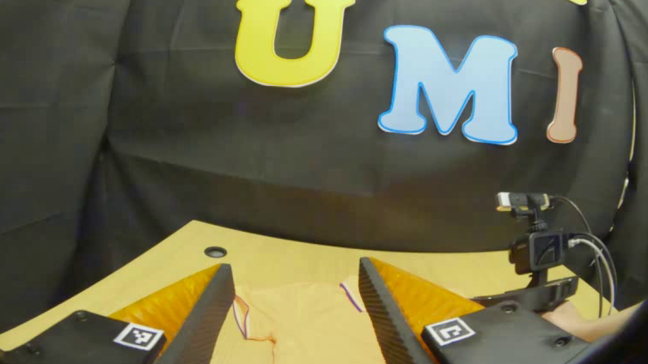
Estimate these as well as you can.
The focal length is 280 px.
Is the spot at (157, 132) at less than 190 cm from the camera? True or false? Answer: true
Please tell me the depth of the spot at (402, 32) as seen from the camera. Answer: 62.5 cm
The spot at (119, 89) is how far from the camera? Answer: 74.9 cm
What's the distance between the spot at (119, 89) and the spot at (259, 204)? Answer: 71.5 cm
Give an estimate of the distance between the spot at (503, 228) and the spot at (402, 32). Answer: 73.4 cm
